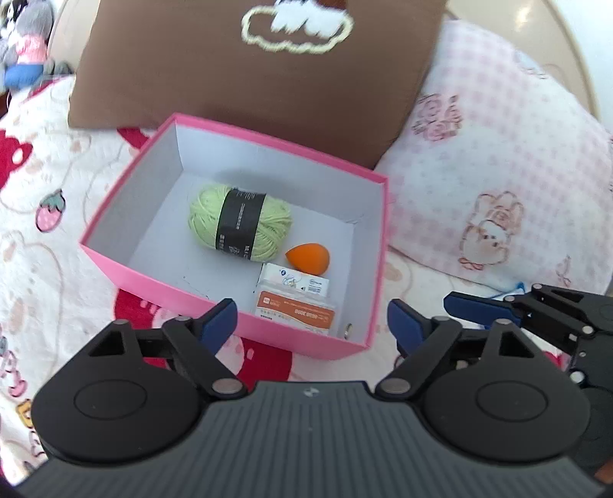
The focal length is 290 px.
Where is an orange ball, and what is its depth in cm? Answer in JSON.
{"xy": [309, 258], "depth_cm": 34.4}
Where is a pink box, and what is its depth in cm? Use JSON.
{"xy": [139, 239], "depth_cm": 32.3}
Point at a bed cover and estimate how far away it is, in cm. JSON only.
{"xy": [69, 180], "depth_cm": 34.1}
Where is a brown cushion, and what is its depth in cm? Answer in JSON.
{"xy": [341, 94], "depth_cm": 35.4}
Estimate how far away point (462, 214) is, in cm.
36.5
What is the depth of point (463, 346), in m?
0.082
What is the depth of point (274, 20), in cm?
30.4
